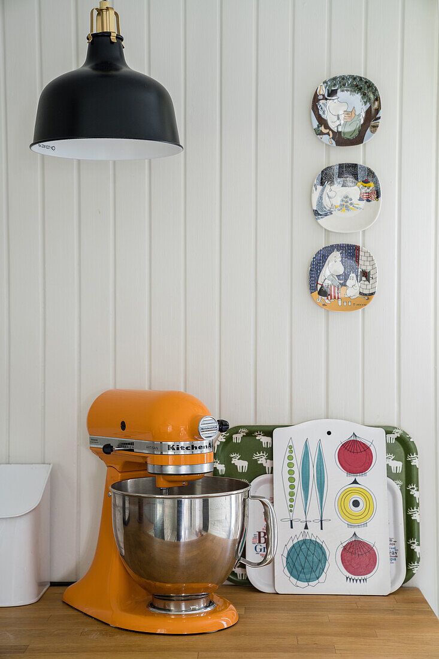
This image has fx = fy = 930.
larger of pair the white interior of lampshade at (x=106, y=149) and the orange stand mixer at (x=163, y=516) - The orange stand mixer.
width of the green tray with reindeer pattern at (x=259, y=459) - 1 foot.
the decorative wall plate at (x=346, y=110) observed depth - 5 feet.
measured depth of the green tray with reindeer pattern at (x=259, y=459) - 5 feet.
the mixer base at (x=159, y=620) camera depth - 4 feet.
straight-line distance the green tray with reindeer pattern at (x=259, y=459) to the orange stand mixer at (x=163, y=516) - 1 foot.
